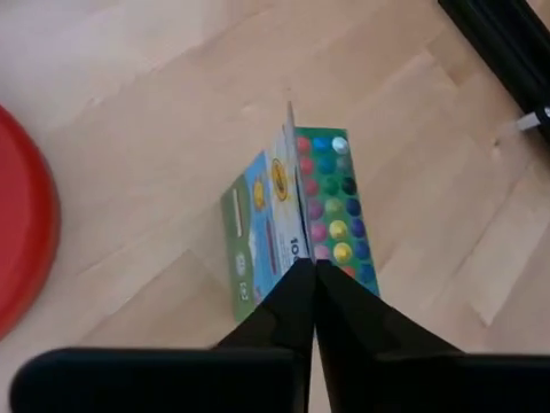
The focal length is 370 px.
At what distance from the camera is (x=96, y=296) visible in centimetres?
18.7

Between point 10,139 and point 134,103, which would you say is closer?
point 10,139

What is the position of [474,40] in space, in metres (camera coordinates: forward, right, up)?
(0.341, 0.185, 0.153)

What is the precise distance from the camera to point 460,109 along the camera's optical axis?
0.318m

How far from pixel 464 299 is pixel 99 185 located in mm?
257

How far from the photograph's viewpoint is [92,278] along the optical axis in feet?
0.619

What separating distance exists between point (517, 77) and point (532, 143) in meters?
0.063

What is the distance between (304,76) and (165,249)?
156 mm

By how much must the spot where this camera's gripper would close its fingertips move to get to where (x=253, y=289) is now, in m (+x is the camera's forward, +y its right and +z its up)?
(0.068, -0.021, -0.020)

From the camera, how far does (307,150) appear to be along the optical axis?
0.447 feet

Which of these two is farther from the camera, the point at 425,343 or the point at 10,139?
the point at 10,139

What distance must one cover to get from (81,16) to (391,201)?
23.1cm

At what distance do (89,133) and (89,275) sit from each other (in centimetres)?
7.8

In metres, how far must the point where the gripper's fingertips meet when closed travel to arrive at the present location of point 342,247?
0.025

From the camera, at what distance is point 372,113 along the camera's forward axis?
0.281 m

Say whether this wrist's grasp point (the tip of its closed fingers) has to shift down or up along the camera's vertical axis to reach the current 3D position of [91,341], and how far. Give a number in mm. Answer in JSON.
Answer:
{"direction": "down", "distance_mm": 46}

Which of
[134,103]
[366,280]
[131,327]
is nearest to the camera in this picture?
[366,280]

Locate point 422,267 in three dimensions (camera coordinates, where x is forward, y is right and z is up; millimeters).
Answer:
(263, 105, -44)

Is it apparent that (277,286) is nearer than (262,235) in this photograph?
Yes

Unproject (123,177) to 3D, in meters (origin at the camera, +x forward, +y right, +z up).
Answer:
(0.206, -0.084, 0.016)

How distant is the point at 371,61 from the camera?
0.294 meters

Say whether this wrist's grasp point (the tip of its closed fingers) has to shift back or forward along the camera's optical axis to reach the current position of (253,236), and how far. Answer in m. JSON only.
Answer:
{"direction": "forward", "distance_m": 0.065}

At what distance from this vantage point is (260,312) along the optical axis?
71 mm

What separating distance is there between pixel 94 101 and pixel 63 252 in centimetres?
8.6

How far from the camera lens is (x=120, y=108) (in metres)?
0.214

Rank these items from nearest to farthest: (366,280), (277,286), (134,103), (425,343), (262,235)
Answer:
(425,343) < (277,286) < (366,280) < (262,235) < (134,103)

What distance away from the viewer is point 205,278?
20.9 cm
